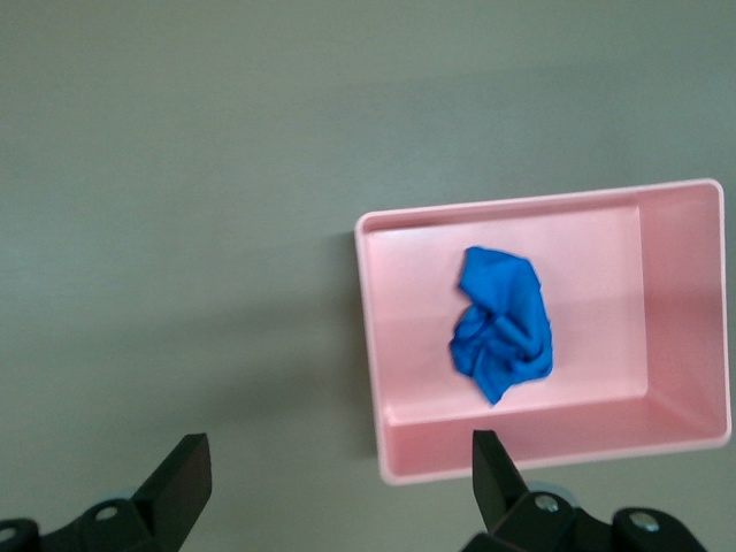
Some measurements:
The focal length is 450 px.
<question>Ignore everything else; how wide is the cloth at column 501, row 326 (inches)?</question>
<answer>3.6 inches, roughly.</answer>
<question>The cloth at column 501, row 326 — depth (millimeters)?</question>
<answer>Approximately 439 millimeters.</answer>
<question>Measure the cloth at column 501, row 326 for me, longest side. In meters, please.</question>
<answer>Roughly 0.158 meters at its longest.</answer>
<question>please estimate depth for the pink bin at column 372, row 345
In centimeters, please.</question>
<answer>The depth is 39.8 centimeters.</answer>
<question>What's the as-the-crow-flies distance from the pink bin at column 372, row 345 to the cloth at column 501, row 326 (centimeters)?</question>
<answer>Just about 13.5 centimeters.</answer>
